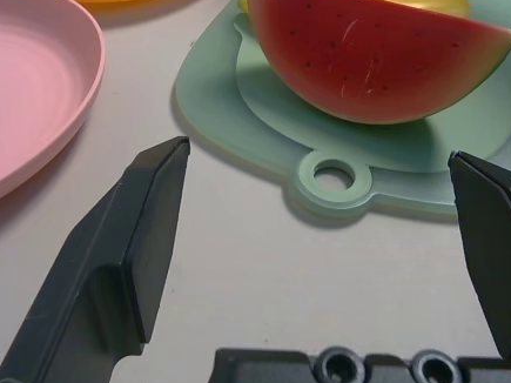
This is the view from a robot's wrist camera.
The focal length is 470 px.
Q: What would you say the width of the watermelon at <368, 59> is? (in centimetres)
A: ~6.0 centimetres
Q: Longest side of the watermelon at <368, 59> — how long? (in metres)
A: ~0.116 metres
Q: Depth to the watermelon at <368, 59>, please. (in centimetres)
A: ~22.4 centimetres
